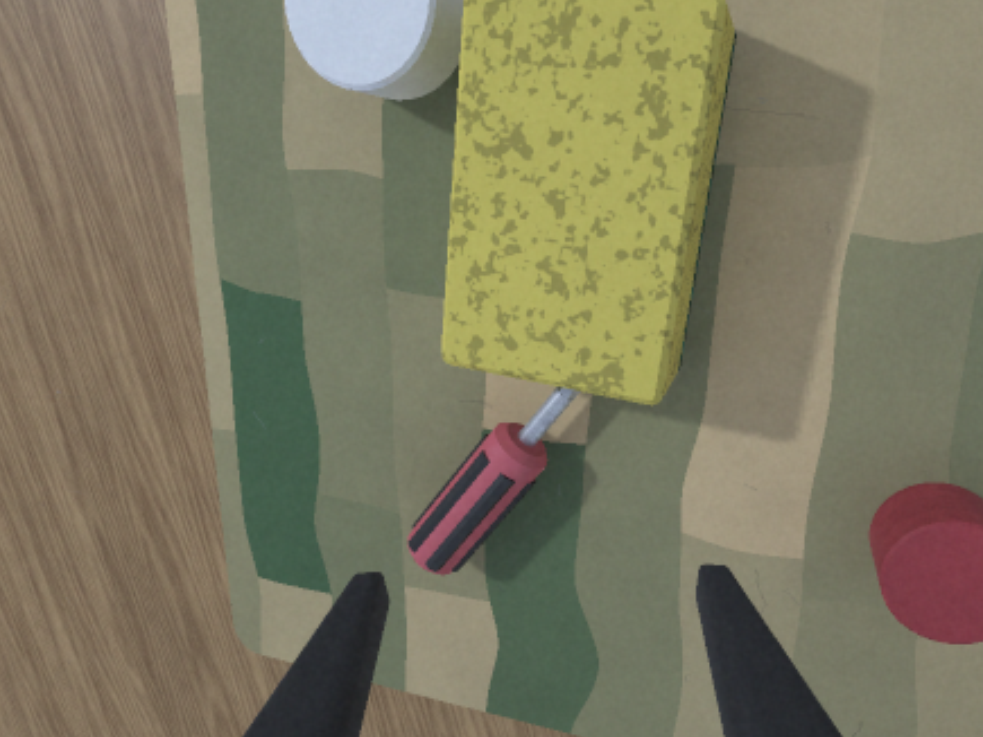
finger-to-sponge at (581, 179) gap (inches):
5
finger-to-cylinder at (947, 564) gap (inches):
6
finger-to-screwdriver at (484, 489) gap (inches):
6
finger-to-cylinder at (373, 1) gap (inches):
7
finger-to-spot at (898, 267) gap (inches):
6
